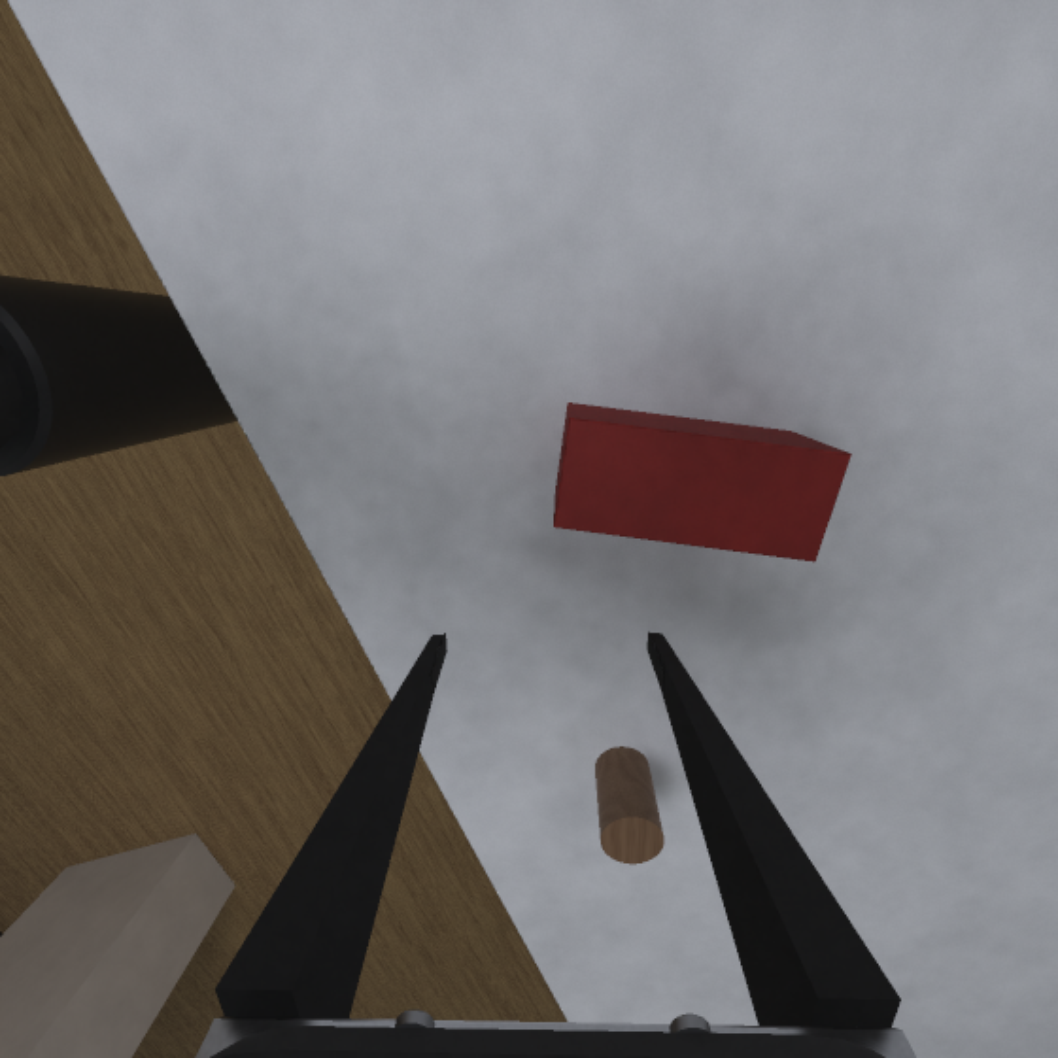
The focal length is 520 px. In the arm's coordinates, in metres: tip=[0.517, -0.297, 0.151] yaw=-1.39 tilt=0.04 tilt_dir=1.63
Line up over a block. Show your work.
Block: at (696, 482)
Where the gripper would land: (551, 551)
Offset right in the picture ≈ 0.054 m
Offset up in the picture ≈ 0.049 m
Picture right, in the arm's axes = (cos(yaw), sin(yaw)) = (cos(-1.39), sin(-1.39)) = (0.180, -0.984)
Picture up, in the arm's axes = (-sin(yaw), cos(yaw)) = (0.984, 0.180)
Move = offset right · picture right + offset up · picture up = 0.054 · (0.180, -0.984) + 0.049 · (0.984, 0.180) = (0.058, -0.044) m
New position = tip + move = (0.517, -0.297) + (0.058, -0.044) = (0.575, -0.341) m
Length of the move = √(0.058² + (-0.044)²) = 0.073 m
Lined up before moving (within 0.02 m)? 0.073 ≥ 0.02, so no
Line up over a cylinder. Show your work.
Cylinder: at (628, 807)
Where the gripper would land: (551, 551)
Offset right in the picture ≈ 0.038 m
Offset up in the picture ≈ -0.119 m
Picture right, in the arm's axes = (cos(yaw), sin(yaw)) = (cos(-1.39), sin(-1.39)) = (0.180, -0.984)
Picture up, in the arm's axes = (-sin(yaw), cos(yaw)) = (0.984, 0.180)
Move = offset right · picture right + offset up · picture up = 0.038 · (0.180, -0.984) + (-0.119) · (0.984, 0.180) = (-0.110, -0.059) m
New position = tip + move = (0.517, -0.297) + (-0.110, -0.059) = (0.407, -0.356) m
Length of the move = √((-0.110)² + (-0.059)²) = 0.125 m
Lined up before moving (within 0.02 m)? 0.125 ≥ 0.02, so no
